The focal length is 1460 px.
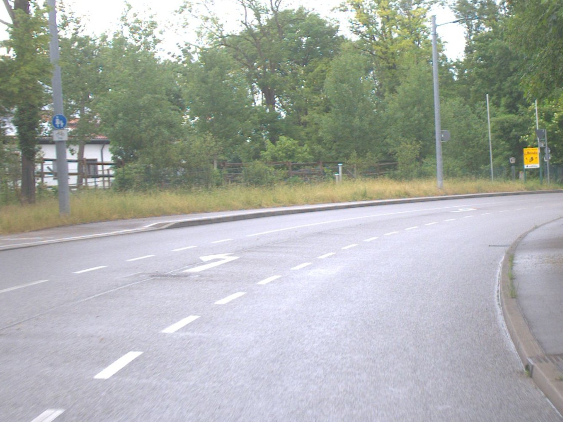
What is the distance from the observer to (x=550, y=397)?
32.8 ft

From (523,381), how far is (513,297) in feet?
20.5

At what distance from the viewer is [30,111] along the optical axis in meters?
44.4

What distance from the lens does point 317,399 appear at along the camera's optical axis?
9841mm

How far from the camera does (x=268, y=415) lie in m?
9.06

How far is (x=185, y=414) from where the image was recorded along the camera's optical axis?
9170mm

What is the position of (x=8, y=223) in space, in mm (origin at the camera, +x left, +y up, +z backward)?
(6777, -306, -36197)

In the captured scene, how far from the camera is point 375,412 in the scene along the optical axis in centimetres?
934

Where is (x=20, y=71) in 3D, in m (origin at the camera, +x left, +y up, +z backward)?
(6.59, 3.49, -36.75)

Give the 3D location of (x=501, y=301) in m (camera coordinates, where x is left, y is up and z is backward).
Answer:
(-2.60, -1.06, -17.20)

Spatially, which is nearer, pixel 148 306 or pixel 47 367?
pixel 47 367

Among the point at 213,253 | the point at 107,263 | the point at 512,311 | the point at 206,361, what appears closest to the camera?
the point at 206,361

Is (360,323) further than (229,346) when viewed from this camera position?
Yes

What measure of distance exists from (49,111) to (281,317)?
30581 mm

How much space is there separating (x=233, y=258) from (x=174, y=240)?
19.3ft

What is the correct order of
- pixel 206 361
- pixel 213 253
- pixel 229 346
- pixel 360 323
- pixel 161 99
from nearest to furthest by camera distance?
pixel 206 361
pixel 229 346
pixel 360 323
pixel 213 253
pixel 161 99

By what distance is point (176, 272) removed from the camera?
21.2m

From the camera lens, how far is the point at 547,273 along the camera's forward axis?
65.2 ft

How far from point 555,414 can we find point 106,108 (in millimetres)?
43410

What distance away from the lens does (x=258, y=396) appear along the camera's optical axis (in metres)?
9.99

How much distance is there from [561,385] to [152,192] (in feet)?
138

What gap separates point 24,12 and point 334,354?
109ft
